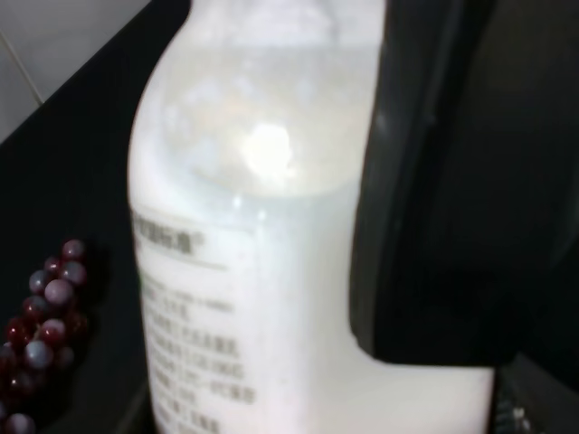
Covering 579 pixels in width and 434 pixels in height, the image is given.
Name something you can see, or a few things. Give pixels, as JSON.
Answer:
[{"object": "bottle", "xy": [253, 270]}]

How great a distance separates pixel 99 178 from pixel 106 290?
0.115m

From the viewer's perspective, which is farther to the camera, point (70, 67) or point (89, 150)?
point (70, 67)

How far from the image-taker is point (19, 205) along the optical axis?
0.482 meters

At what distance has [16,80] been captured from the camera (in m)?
0.549

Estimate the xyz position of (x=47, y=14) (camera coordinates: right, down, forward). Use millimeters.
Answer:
(-239, -198, 548)

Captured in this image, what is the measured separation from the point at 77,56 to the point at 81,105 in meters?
0.070

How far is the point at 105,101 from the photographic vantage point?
21.50 inches

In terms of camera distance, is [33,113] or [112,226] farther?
[33,113]

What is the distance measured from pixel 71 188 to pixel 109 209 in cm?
4.6

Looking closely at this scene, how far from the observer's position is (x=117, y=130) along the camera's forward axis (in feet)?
1.715

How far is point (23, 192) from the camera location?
490 millimetres

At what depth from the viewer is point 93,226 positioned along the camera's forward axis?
46.3 cm

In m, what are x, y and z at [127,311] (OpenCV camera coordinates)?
(-0.122, 0.073, 0.417)

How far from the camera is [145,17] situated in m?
0.614

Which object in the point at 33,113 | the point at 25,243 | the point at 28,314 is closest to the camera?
the point at 28,314

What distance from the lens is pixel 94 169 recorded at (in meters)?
0.499

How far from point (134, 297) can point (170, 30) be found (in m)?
0.316
